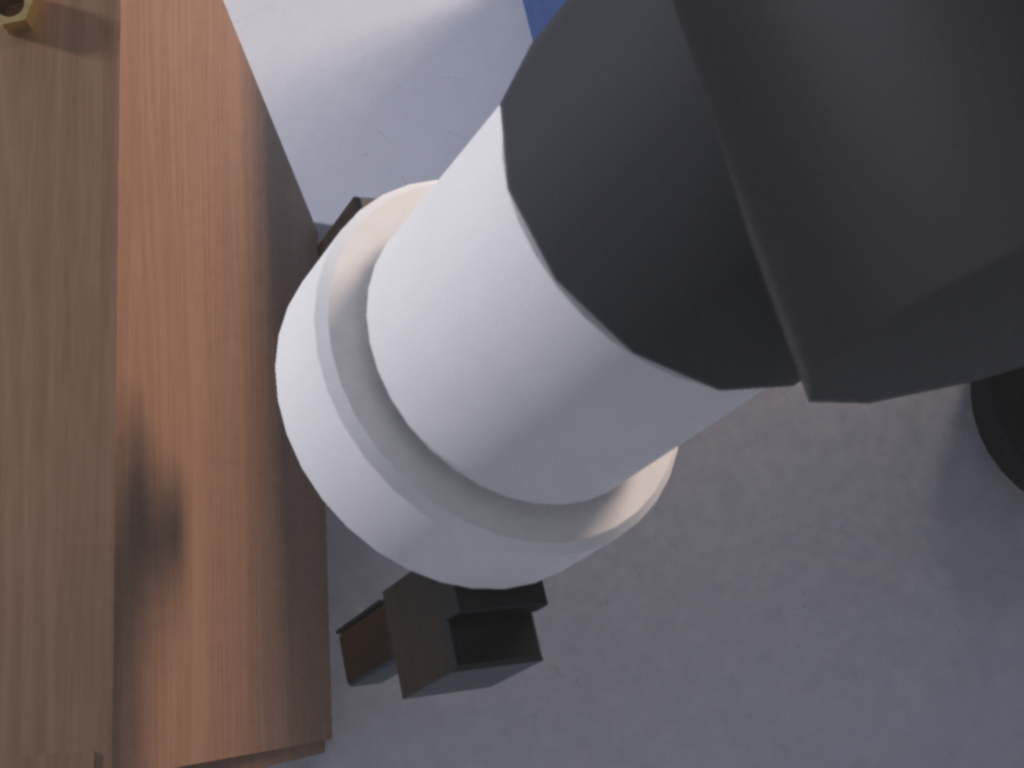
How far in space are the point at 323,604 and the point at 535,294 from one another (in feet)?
1.381

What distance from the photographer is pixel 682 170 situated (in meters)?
0.164

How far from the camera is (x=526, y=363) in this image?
0.667 ft

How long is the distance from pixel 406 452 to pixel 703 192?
0.088m

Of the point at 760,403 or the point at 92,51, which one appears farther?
the point at 760,403

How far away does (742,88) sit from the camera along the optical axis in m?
0.141

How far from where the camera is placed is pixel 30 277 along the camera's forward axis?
0.956 feet

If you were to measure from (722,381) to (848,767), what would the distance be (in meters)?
0.451

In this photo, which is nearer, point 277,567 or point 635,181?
point 635,181

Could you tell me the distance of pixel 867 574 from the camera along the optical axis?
0.609 metres

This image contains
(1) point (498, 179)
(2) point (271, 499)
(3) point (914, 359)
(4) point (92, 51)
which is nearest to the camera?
(3) point (914, 359)

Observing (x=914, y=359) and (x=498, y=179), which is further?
(x=498, y=179)

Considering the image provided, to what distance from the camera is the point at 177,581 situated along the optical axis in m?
0.328

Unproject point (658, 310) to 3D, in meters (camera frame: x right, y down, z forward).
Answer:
(0.021, -0.010, 0.180)

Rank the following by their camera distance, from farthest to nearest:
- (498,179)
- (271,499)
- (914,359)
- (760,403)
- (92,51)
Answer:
(760,403) > (271,499) > (92,51) > (498,179) > (914,359)

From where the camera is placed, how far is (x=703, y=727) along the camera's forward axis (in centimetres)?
59.2

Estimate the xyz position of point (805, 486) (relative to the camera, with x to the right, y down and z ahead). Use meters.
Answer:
(0.142, 0.049, 0.620)

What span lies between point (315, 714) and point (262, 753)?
103mm

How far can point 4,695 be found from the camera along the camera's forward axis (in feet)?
0.882

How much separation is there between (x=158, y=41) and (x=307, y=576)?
26.7 centimetres

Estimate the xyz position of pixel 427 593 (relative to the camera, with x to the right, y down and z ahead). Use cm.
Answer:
(-1.7, 4.3, 26.1)

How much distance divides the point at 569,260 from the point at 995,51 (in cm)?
7.9

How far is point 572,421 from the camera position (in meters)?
0.209
